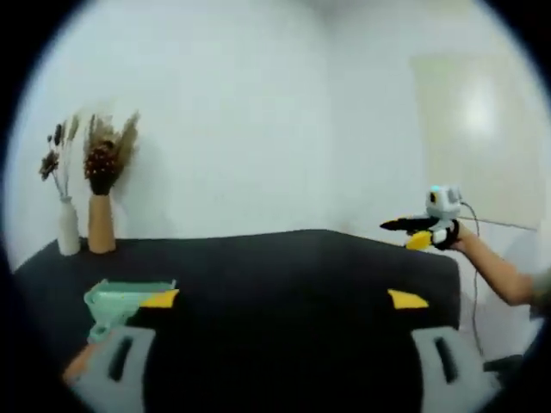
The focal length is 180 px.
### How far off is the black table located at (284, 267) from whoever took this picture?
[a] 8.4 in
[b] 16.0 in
b

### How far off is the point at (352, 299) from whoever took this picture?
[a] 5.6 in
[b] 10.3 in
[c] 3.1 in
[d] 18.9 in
b

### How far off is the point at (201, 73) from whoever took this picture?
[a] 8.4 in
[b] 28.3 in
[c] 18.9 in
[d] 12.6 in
c

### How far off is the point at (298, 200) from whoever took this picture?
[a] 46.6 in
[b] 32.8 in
b

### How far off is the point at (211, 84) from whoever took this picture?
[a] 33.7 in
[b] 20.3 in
b

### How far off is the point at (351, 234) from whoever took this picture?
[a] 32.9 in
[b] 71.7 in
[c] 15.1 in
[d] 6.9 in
a

